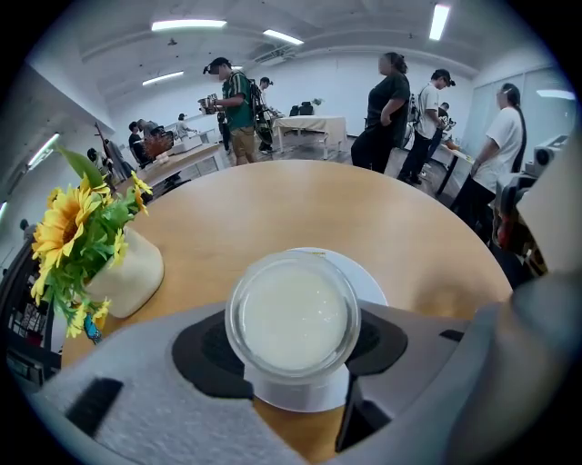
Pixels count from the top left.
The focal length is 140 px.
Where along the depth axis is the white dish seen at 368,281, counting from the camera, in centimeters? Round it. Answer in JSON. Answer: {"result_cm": 13}
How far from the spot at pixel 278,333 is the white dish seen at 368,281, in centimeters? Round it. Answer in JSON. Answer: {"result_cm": 11}
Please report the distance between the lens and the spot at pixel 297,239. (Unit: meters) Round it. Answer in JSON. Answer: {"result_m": 0.19}
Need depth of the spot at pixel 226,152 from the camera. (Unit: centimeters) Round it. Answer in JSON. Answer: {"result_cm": 381}
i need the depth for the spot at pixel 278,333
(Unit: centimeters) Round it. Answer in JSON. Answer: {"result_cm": 7}
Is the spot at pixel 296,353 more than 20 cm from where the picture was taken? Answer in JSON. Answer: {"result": false}
